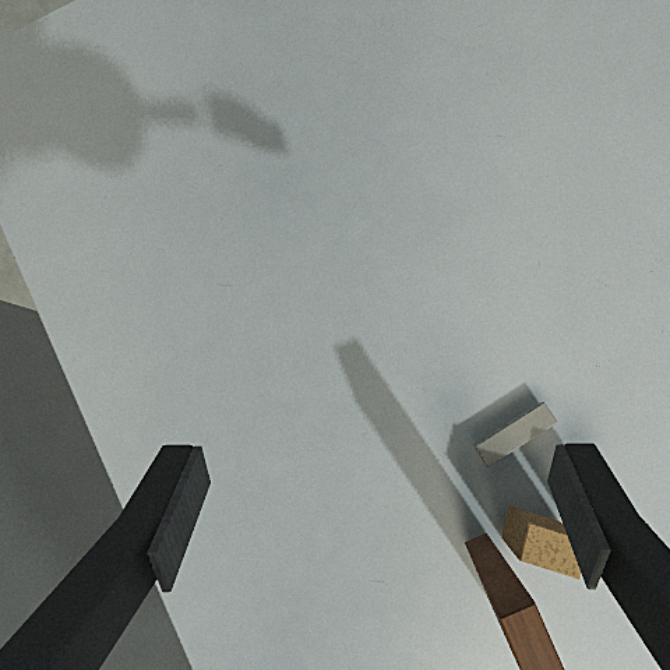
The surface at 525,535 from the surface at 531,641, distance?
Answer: 8.6 centimeters
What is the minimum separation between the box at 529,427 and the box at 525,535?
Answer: 3.2 centimeters
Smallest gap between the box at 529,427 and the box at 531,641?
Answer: 4.6 centimeters
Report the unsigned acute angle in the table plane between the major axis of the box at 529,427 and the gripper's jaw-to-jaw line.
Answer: 31 deg
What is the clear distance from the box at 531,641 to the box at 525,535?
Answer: 0.8 centimeters
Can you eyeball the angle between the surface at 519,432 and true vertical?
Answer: 90 deg
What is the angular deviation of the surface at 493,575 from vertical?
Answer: 0 deg
